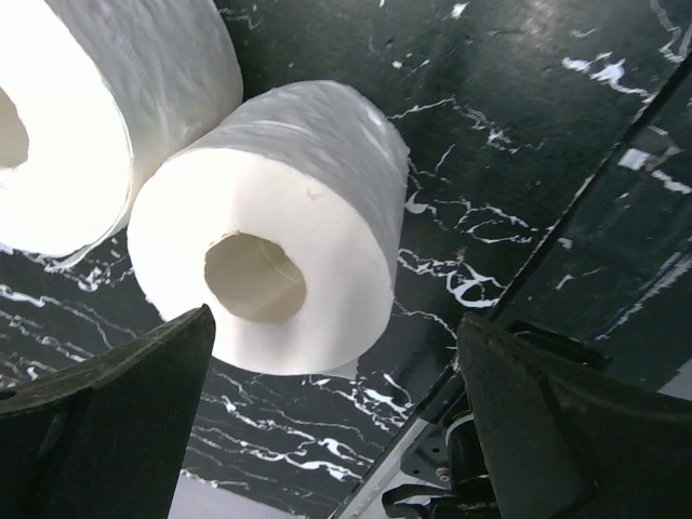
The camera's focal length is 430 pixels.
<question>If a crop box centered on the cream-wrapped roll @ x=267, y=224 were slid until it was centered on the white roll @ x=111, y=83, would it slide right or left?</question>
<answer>left</answer>
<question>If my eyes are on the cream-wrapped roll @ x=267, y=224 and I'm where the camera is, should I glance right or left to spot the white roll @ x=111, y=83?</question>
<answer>left</answer>
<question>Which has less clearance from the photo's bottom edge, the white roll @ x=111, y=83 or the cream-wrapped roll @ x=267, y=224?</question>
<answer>the cream-wrapped roll</answer>
